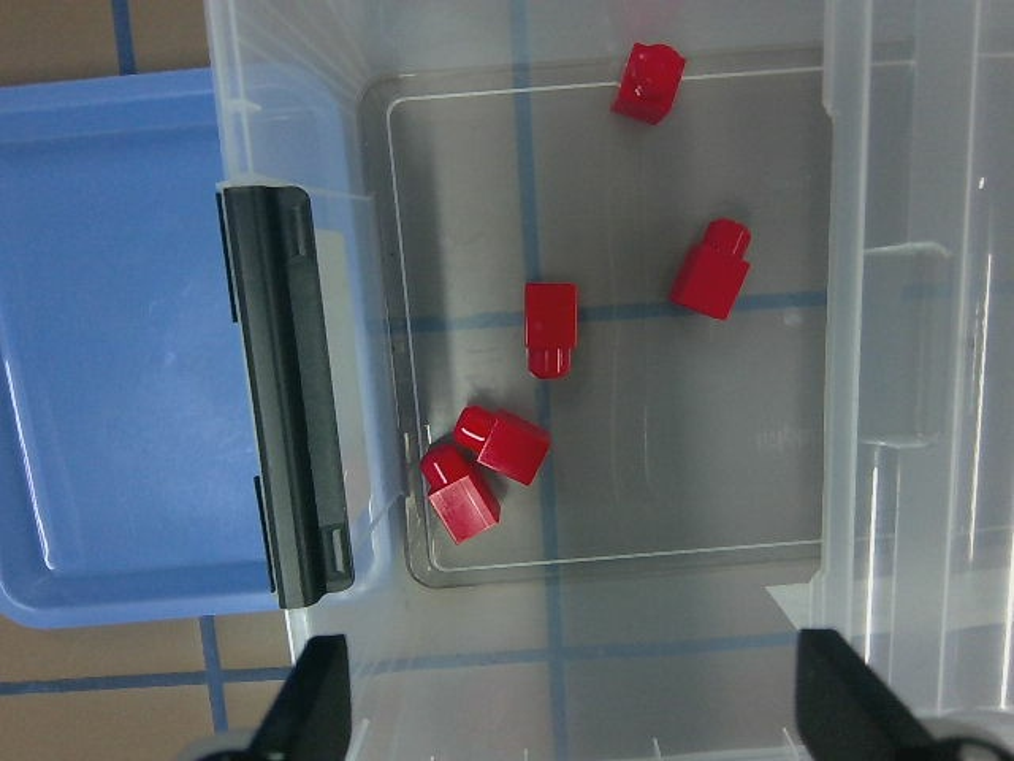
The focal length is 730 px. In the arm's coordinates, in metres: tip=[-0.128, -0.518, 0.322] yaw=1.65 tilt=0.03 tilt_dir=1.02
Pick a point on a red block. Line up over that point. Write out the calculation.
Red block: pixel (512, 447)
Going straight down, the gripper lands at: (523, 409)
Gap right in the image ~ -0.008 m
Gap up in the image ~ -0.017 m
Image right, in the arm's axes = (cos(yaw), sin(yaw)) = (cos(1.65), sin(1.65)) = (-0.079, 0.997)
Image up, in the arm's axes = (-sin(yaw), cos(yaw)) = (-0.997, -0.079)
Move = gap right * image right + gap up * image up = -0.008 * (-0.079, 0.997) + (-0.017) * (-0.997, -0.079) = (0.018, -0.007) m
New position = tip + move = (-0.128, -0.518) + (0.018, -0.007) = (-0.110, -0.525) m
Length of the move = sqrt(0.018**2 + (-0.007)**2) = 0.019 m
Already lined up (within 0.02 m)? 0.019 < 0.02, so yes
